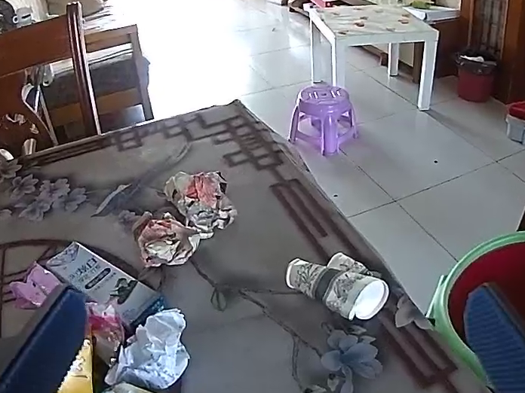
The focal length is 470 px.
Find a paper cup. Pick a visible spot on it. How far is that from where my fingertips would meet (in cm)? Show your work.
Where the fingertips would meet: pixel (279, 284), depth ~ 12.9 cm
Paper cup: pixel (352, 294), depth ~ 41.3 cm
Forward = object depth - fingertip depth = 41.3 - 12.9 = 28.4 cm
Right of the fingertips ~ 7.0 cm
Down from the fingertips ~ 9.1 cm
Straight-line distance = sqrt(forward**2 + right**2 + down**2) = sqrt(28.4**2 + 7.0**2 + 9.1**2) = 30.6 cm
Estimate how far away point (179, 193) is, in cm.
53.0
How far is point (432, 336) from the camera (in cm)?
40.9
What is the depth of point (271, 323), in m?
0.445
